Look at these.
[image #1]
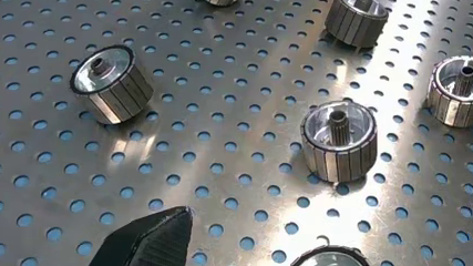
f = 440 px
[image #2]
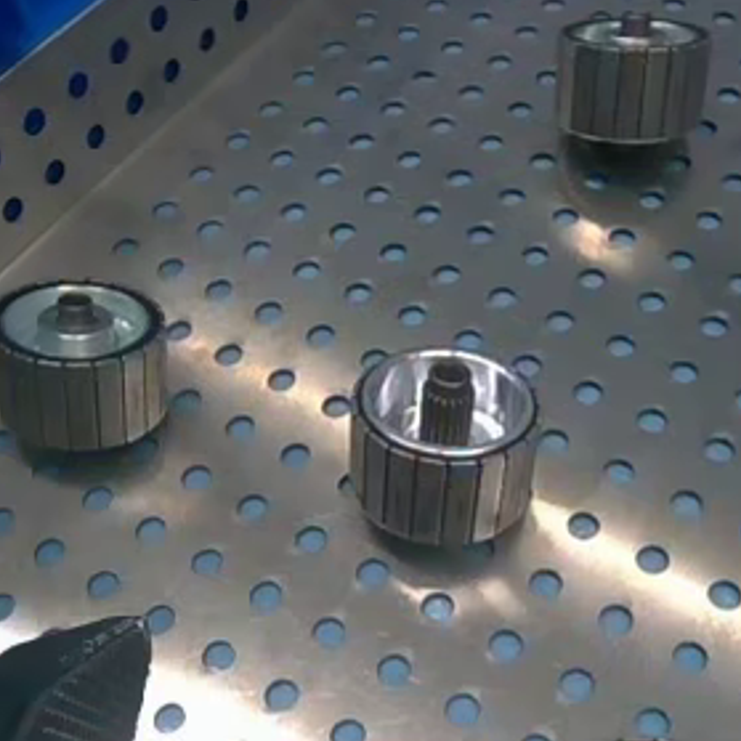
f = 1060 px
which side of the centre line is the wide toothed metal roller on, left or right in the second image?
Right
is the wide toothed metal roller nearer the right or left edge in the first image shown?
Left
